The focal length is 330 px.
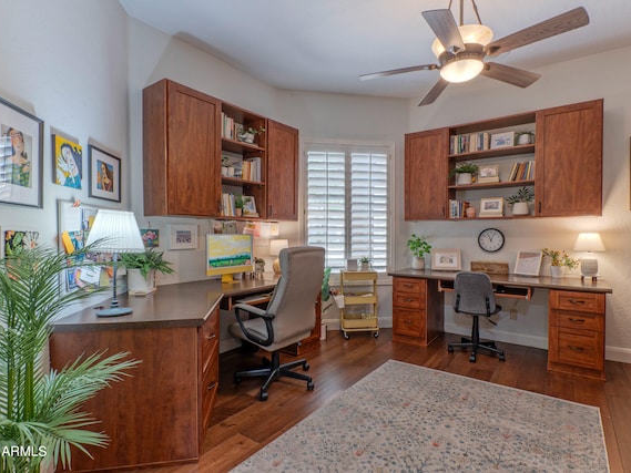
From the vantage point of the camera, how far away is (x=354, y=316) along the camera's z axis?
13.9 ft

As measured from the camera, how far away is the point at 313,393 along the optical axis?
2.65 m

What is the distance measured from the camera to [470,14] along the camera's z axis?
2751mm

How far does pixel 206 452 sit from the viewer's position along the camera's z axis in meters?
1.95

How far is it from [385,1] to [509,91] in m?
2.07

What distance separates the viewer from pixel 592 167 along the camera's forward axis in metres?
3.09

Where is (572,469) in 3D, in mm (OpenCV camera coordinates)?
(1382, 1250, 1760)

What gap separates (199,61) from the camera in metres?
3.36

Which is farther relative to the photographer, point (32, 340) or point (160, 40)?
point (160, 40)

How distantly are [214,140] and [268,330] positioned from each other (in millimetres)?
1763

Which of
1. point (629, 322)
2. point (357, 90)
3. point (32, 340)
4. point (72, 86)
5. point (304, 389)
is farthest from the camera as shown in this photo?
point (357, 90)

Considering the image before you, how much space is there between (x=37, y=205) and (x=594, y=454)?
10.9 ft

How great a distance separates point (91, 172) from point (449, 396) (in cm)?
308

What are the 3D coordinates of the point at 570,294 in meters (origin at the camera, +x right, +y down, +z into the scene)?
(2.30, 0.52, 2.96)

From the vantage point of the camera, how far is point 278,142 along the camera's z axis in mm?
3698

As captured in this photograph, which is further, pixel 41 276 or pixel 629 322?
pixel 629 322

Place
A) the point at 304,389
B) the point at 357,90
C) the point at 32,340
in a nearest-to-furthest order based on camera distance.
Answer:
1. the point at 32,340
2. the point at 304,389
3. the point at 357,90

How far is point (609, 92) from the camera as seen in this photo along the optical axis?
3288 mm

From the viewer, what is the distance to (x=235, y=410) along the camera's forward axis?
7.93ft

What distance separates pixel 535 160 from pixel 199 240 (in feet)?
11.5

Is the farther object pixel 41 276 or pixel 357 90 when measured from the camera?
pixel 357 90

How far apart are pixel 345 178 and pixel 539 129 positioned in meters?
2.15

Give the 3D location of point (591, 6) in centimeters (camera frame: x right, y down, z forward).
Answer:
(219, -183, 260)
